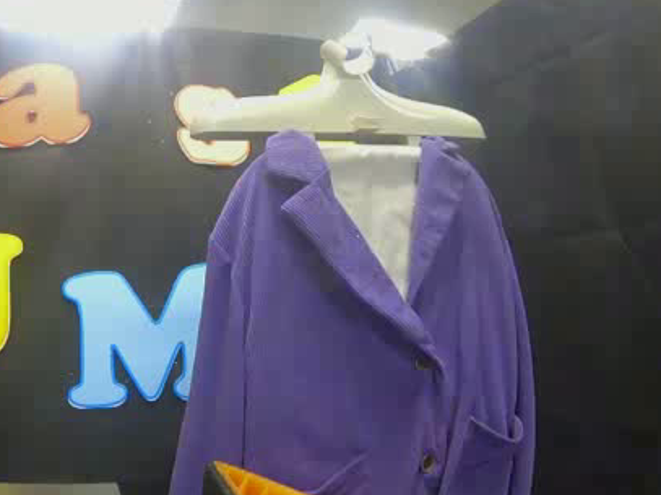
Q1. From this vantage point, how far off is point <187, 374>? Roughly is fine.
A1. 97 centimeters

Q2. Based on this photo, what's the distance between point <309, 26> and point <187, 374>? Roughly is fine.
A2. 330 centimeters

Q3. How far does point <104, 67> lie from the point of view of this shot? Roughly is fine.
A3. 110 centimeters

Q4. Point <447, 98> and point <369, 20>: which one is nearer to the camera?
A4. Point <447, 98>

Q5. Tell me the distance from the viewpoint to point <309, 26>. Roughly is fine.
A5. 356 centimeters

